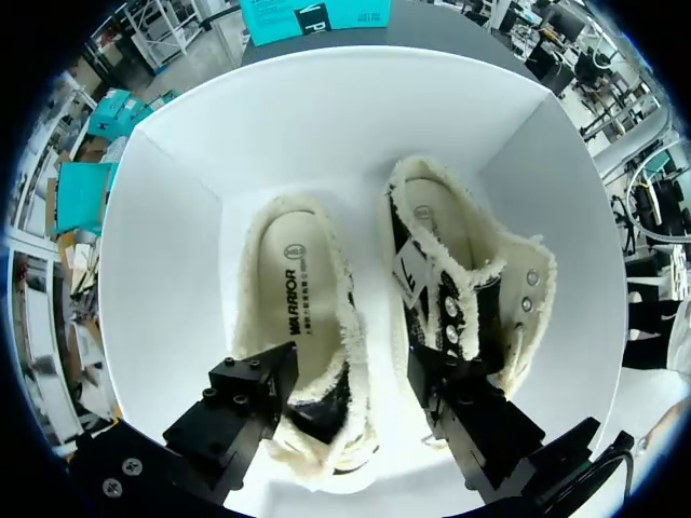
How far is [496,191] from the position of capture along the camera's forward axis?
0.652 ft

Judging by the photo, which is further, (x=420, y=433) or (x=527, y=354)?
(x=420, y=433)

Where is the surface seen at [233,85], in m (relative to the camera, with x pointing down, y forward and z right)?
(-0.102, 0.086, -0.067)

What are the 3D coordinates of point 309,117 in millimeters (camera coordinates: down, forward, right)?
(-100, 129, -29)

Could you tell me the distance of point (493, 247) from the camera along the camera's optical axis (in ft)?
0.460

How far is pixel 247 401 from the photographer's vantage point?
63 mm

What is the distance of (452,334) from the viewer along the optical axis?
112 mm

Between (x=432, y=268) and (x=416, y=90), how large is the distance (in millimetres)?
115

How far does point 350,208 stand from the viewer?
0.679ft

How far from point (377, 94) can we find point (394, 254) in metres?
0.117

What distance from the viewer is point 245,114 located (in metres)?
0.112

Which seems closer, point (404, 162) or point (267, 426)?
point (267, 426)

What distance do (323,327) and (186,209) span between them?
14.7cm

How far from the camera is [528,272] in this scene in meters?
0.114

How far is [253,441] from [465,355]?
0.108 m

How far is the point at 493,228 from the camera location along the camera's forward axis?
0.455ft
